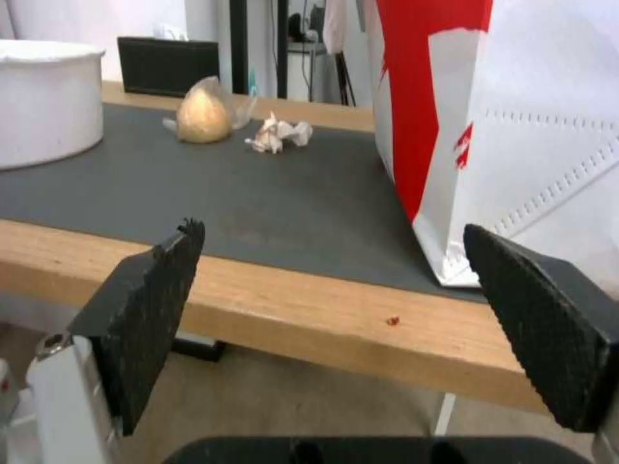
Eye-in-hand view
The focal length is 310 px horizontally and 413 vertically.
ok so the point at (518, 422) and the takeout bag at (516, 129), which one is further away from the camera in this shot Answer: The farther one is the point at (518, 422).
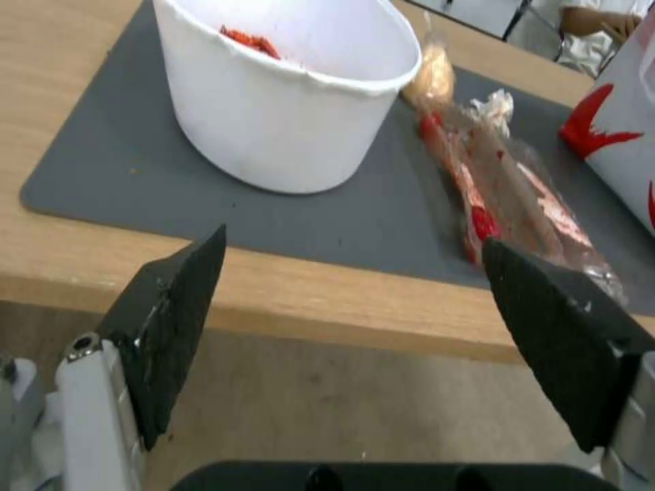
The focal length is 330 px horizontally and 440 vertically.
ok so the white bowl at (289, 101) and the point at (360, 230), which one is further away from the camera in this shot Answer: The farther one is the point at (360, 230).
